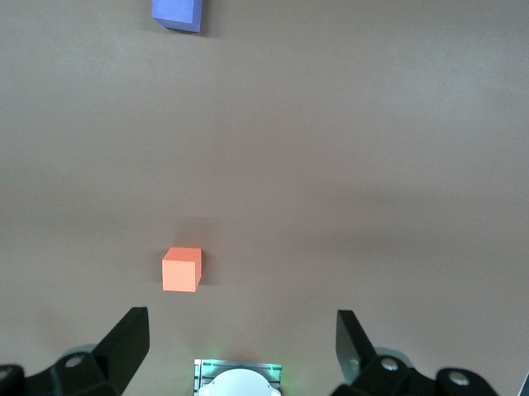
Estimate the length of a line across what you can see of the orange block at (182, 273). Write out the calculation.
Physical size ~ 8.3 cm
Edge pixels: (182, 247), (182, 291)
Size in the image = 291 - 247 = 44 px
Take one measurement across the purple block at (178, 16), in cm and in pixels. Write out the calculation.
Physical size ~ 7.3 cm
Edge pixels: (152, 16), (201, 16)
Size in the image = 201 - 152 = 49 px
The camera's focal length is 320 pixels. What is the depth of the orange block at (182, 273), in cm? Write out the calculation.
Depth = focal length * physical size / size in the image = 320 * 8.3 / 44 = 60.4 cm
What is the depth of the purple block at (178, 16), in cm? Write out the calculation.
Depth = focal length * physical size / size in the image = 320 * 7.3 / 49 = 47.7 cm
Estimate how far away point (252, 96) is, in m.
0.557
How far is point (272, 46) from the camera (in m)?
0.534
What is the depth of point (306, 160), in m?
0.590
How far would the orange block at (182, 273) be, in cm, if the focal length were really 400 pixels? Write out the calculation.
Depth = focal length * physical size / size in the image = 400 * 8.3 / 44 = 75.5 cm
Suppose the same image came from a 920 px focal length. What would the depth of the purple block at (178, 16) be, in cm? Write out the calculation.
Depth = focal length * physical size / size in the image = 920 * 7.3 / 49 = 137.1 cm
